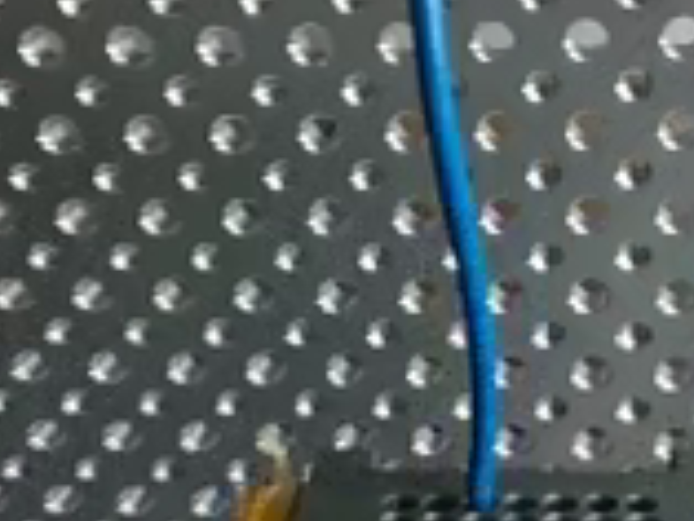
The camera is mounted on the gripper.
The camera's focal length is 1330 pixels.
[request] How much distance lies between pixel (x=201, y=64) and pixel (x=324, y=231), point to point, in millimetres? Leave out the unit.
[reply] 46
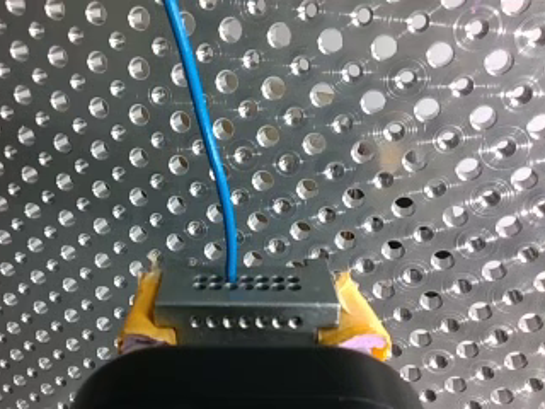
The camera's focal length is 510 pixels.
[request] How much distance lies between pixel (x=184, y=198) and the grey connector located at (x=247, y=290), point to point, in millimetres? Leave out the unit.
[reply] 129
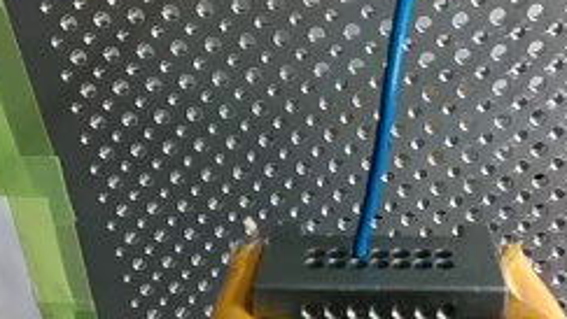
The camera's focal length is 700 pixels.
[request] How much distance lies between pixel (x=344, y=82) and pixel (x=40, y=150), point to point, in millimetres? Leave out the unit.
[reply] 194
